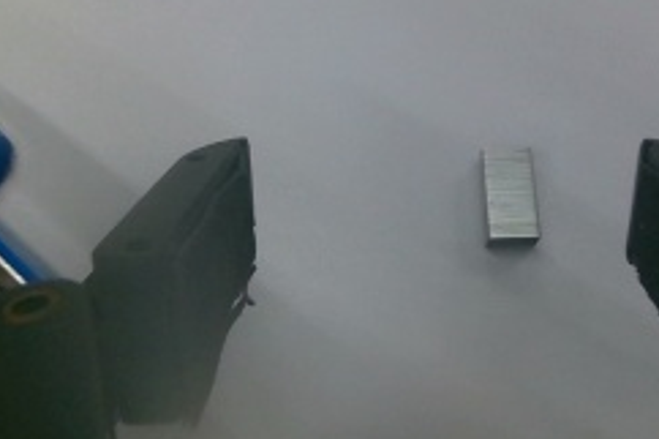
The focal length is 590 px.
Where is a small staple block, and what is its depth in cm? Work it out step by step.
Position in the image: (507, 164)
Edges: (508, 151), (515, 247)
Apparent span = √((515 − 508)² + (247 − 151)²) = 96 px
Real span ≈ 2.4 cm
Depth = focal length × real span ÷ apparent span = 590 × 2.4 ÷ 96 = 14.8 cm
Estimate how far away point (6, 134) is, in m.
0.172
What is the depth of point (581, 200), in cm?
15.2
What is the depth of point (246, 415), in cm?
13.6
